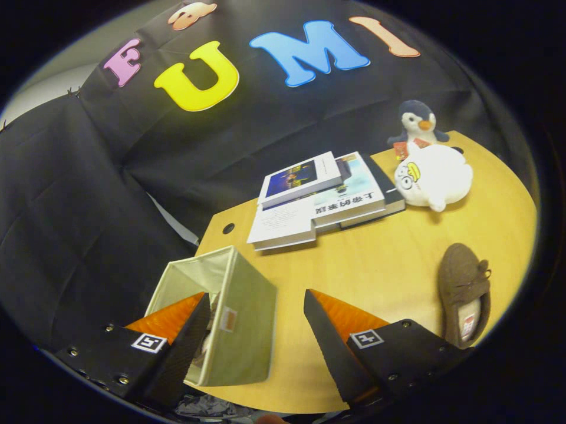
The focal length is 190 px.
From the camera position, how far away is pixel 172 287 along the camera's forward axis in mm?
327

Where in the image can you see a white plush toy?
(434,176)

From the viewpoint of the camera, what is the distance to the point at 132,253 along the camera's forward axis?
663 millimetres

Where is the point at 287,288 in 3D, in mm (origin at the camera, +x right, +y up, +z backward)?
(13, -181, -374)

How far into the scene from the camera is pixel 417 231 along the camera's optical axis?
0.329 metres

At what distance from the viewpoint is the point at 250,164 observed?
0.739 metres

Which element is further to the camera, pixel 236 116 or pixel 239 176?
pixel 239 176

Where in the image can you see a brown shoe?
(463, 288)

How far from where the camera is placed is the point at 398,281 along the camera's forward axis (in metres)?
0.274

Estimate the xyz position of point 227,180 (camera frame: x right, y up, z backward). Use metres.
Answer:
(-0.233, 0.156, -0.788)

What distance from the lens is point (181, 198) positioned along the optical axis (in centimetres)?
85.9

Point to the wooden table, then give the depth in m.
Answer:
[375,265], 0.326 m

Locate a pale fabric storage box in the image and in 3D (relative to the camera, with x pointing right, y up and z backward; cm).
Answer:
(239, 312), at (-5.6, -16.0, -22.9)

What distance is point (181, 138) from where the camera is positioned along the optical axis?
26.06 inches

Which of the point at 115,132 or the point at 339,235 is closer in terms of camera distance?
the point at 339,235

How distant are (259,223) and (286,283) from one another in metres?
0.184

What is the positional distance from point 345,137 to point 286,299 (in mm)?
632

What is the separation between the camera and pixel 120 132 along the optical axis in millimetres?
605

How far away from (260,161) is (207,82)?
0.424 meters

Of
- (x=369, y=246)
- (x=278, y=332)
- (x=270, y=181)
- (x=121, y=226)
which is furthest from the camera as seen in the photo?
(x=121, y=226)

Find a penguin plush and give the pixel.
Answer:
(417, 126)

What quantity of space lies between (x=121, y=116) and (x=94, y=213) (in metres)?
0.539
